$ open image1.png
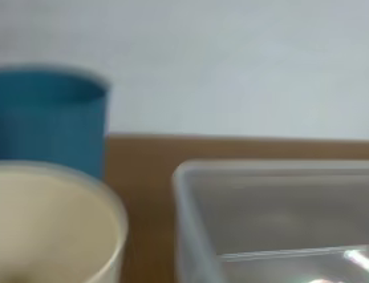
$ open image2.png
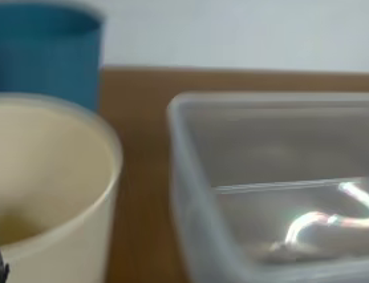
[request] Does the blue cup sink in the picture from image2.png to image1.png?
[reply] yes
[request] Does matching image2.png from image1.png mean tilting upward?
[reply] no
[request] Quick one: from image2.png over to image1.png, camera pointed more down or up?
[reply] up
